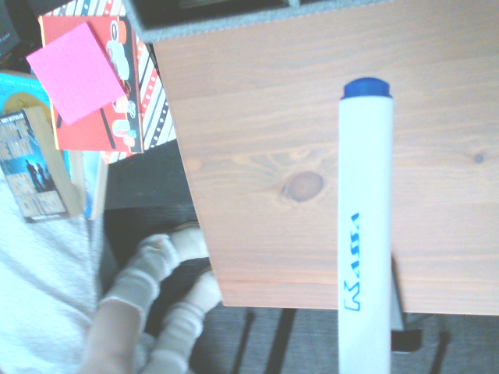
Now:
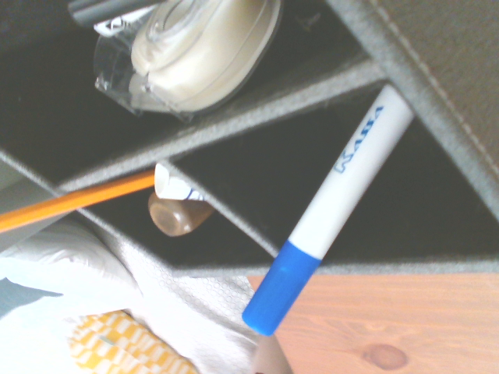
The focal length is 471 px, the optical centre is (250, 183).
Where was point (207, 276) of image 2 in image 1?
[195, 35]
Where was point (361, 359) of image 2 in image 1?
[277, 195]
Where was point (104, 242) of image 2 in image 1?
out of view
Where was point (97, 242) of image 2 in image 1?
out of view
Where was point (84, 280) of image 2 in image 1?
out of view
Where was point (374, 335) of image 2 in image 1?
[297, 163]
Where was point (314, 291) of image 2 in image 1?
[248, 124]
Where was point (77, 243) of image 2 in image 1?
out of view
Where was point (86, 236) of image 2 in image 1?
out of view
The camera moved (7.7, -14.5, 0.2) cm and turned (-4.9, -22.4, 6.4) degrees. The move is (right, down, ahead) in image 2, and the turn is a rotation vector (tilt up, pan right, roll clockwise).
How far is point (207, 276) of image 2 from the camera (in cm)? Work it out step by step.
Same point in image 1: (195, 35)
Lens distortion: small
Without the rotation = (195, 35) rotated by (4.9, 22.4, -6.4) degrees = (364, -19)
Disparity in y = -19 − 276 = -295 px
Pixels from centre = -19 − 183 = -202 px
Depth = (focal length × move down − pixels from centre × move ahead) ÷ disparity = (471 × (-14.5) − (-202) × 0.2) ÷ (-295) = (-6829.5 − (-40.4)) ÷ (-295) = -6789.1 ÷ (-295) = 23.0 cm
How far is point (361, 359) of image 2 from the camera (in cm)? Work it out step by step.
Same point in image 1: (277, 195)
Lens distortion: small
Without the rotation = (277, 195) rotated by (4.9, 22.4, -6.4) degrees = (475, 139)
Disparity in y = 139 − 359 = -220 px
Pixels from centre = 139 − 183 = -44 px
Depth = (focal length × move down − pixels from centre × move ahead) ÷ disparity = (471 × (-14.5) − (-44) × 0.2) ÷ (-220) = (-6829.5 − (-8.8)) ÷ (-220) = -6820.7 ÷ (-220) = 31.0 cm
